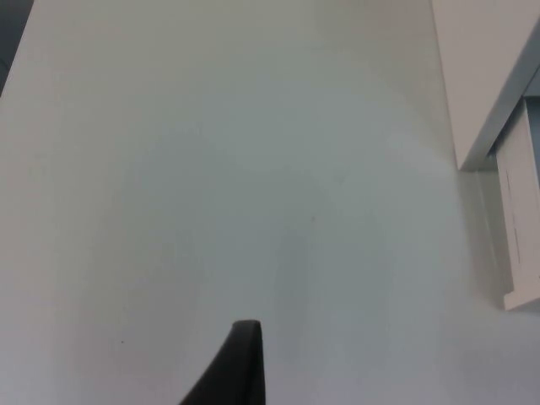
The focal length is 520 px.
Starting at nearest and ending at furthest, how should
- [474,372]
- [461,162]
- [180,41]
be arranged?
1. [474,372]
2. [461,162]
3. [180,41]

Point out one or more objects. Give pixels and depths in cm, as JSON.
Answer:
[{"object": "cabinet", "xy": [481, 76], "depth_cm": 38.1}]

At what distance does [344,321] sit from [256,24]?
0.317 meters

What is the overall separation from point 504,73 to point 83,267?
341mm

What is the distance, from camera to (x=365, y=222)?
0.425 metres

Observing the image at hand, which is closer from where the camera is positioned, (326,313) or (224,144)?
(326,313)

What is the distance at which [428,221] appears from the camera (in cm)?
42.2

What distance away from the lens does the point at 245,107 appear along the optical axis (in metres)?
0.484

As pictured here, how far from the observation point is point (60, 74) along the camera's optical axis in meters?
0.513

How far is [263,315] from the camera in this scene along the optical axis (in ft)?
1.292

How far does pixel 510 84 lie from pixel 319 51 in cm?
21.8

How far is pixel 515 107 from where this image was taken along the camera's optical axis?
14.45 inches

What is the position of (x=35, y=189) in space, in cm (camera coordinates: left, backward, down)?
(20.8, -45.5, -2.0)

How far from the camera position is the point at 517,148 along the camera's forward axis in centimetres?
37.6

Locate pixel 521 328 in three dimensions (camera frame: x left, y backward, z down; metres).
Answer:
(-0.181, -0.380, 0.085)

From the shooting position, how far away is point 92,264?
42.0 cm

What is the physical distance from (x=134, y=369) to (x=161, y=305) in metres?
0.049

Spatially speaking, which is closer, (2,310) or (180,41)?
(2,310)
